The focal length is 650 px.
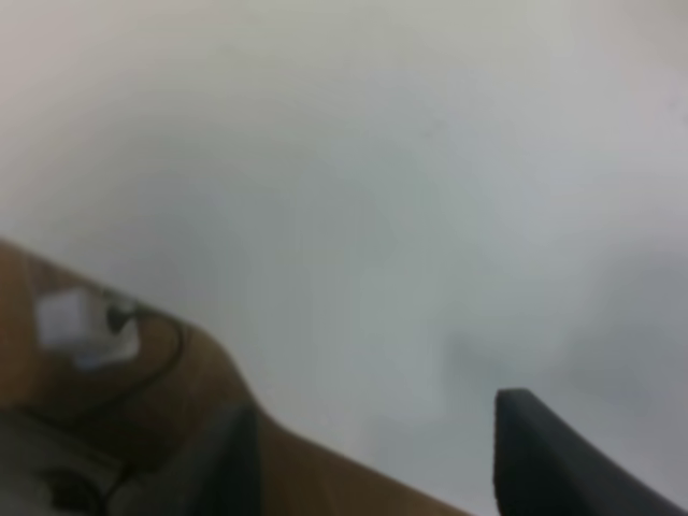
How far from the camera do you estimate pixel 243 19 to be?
0.346 meters

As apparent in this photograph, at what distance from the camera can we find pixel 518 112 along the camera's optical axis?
33.3 centimetres

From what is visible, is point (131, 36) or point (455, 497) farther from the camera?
point (131, 36)

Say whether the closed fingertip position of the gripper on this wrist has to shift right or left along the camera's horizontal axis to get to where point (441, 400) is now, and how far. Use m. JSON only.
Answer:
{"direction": "right", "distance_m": 0.042}

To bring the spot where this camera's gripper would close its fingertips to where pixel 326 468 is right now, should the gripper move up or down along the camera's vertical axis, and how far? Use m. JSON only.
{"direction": "down", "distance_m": 0.066}

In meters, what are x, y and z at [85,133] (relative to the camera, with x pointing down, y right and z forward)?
(-0.064, -0.133, 0.337)

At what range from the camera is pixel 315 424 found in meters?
0.305

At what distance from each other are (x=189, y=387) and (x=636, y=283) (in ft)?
0.712

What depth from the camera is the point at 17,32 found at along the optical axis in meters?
0.350

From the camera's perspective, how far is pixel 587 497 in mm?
81

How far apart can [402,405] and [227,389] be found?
0.082 metres

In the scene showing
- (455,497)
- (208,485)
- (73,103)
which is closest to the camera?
(208,485)

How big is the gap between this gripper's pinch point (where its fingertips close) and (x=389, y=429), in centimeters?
19.1

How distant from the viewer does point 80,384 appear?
0.310m

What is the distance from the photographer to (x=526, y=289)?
12.39 inches

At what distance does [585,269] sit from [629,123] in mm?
79

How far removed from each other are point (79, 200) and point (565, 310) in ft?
0.802

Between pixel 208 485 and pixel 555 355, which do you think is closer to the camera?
pixel 208 485

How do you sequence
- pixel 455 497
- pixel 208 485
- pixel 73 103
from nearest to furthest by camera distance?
pixel 208 485 < pixel 455 497 < pixel 73 103

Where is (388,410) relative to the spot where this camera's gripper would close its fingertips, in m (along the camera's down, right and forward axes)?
(0.040, 0.017, 0.185)

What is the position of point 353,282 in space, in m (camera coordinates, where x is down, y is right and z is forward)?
(0.011, 0.003, 0.318)

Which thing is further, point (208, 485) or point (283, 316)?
point (283, 316)

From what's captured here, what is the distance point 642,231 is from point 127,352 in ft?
0.831

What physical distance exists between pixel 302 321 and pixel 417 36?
160 millimetres

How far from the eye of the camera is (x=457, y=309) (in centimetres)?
31.4

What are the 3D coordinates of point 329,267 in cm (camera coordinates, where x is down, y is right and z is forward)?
(0.4, -0.8, 32.0)

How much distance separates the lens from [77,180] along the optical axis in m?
0.332
